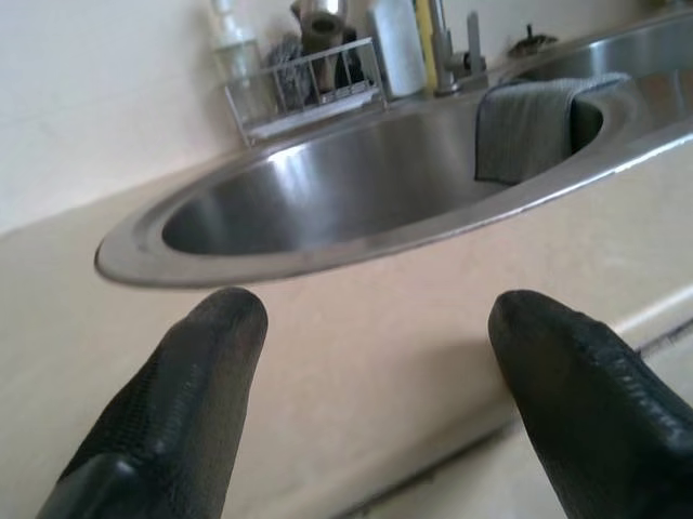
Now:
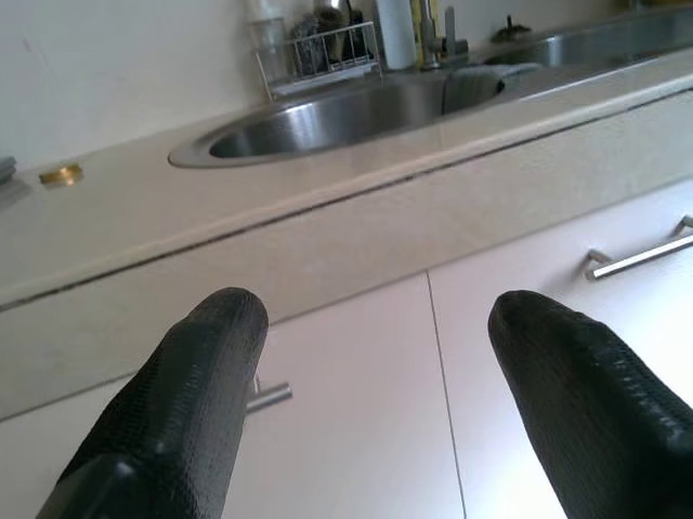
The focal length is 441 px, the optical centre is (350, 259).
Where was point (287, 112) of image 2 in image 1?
[270, 161]
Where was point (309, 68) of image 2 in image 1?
[294, 102]
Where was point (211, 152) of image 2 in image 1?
[165, 236]
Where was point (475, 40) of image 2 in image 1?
[491, 55]
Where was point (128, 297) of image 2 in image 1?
out of view
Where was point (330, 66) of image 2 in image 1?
[321, 97]
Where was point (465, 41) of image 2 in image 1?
[483, 56]
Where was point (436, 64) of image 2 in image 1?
[455, 86]
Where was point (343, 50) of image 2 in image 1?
[336, 76]
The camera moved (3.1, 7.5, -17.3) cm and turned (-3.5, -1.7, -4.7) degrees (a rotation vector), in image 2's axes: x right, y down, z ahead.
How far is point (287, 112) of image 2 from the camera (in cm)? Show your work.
Match in image 1: (270, 161)
Lens distortion: small
Corrected for the turn = (270, 161) rotated by (3.5, 1.7, 4.7) degrees = (292, 127)
Shift in y = 127 − 112 = 15 px
Pixels from centre = 127 − 259 = -132 px
Depth = (focal length × move down − pixels from centre × move ahead) ÷ shift = (441 × 7.5 − (-132) × (-17.3)) ÷ 15 = (3307.5 − 2283.6) ÷ 15 = 1023.9 ÷ 15 = 68.3 cm
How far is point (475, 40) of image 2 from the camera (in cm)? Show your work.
Match in image 1: (491, 55)
Lens distortion: small
Corrected for the turn = (491, 55) rotated by (3.5, 1.7, 4.7) degrees = (528, 32)
Shift in x = 528 − 475 = 53 px
Pixels from centre = 528 − 350 = 178 px
Depth = (focal length × move right − pixels from centre × move ahead) ÷ shift = (441 × 3.1 − 178 × (-17.3)) ÷ 53 = (1367.1 − (-3079.4)) ÷ 53 = 4446.5 ÷ 53 = 83.9 cm
